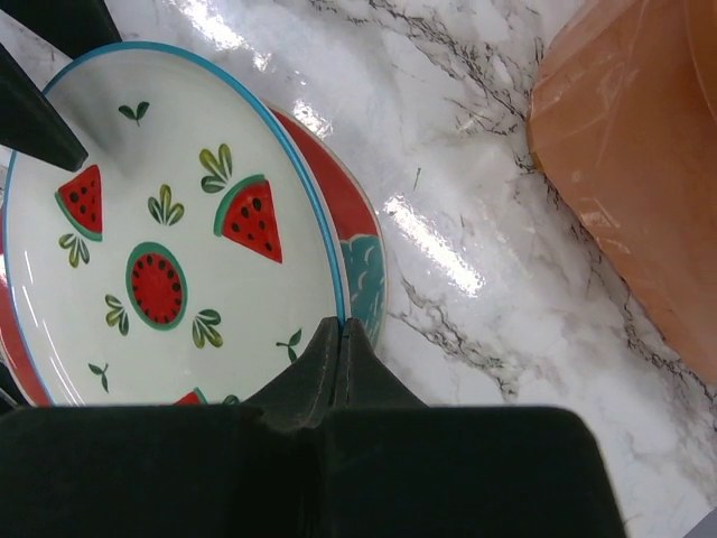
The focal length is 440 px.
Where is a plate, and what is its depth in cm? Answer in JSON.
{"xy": [175, 268], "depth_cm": 19.6}
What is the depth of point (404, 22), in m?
0.252
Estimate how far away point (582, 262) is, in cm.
26.8
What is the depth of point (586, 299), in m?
0.270
